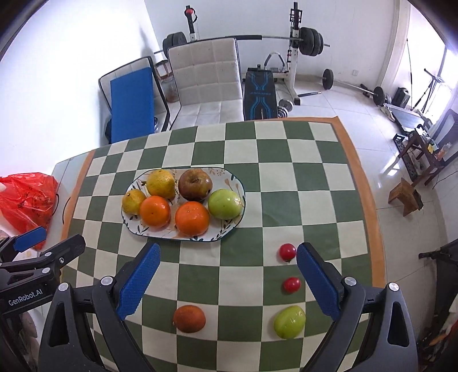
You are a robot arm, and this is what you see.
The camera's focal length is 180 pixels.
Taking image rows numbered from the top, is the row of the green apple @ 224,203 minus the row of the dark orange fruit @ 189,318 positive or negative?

Negative.

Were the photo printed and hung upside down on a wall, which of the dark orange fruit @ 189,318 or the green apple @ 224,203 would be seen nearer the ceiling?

The dark orange fruit.

